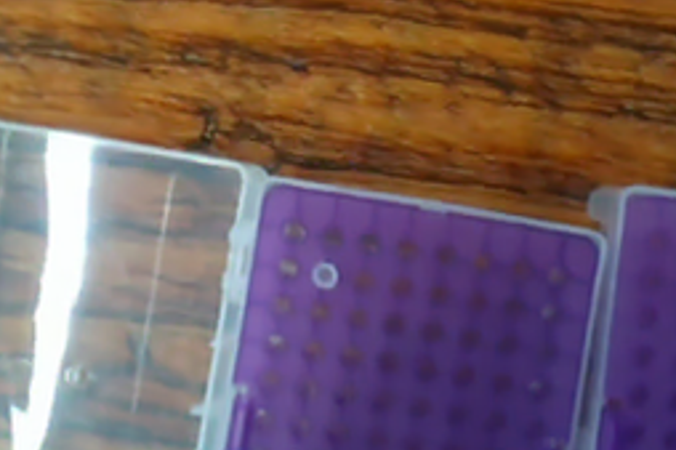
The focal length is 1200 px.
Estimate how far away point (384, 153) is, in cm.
32.3
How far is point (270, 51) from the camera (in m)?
0.32
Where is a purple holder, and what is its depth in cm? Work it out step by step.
Position in the image: (416, 328)
Edges: (241, 343), (575, 397)
Apparent span = √((575 − 241)² + (397 − 343)²) = 338 px
Actual span ≈ 7.8 cm
Distance = focal length × actual span ÷ apparent span = 1200 × 7.8 ÷ 338 = 27.7 cm
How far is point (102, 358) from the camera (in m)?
0.32
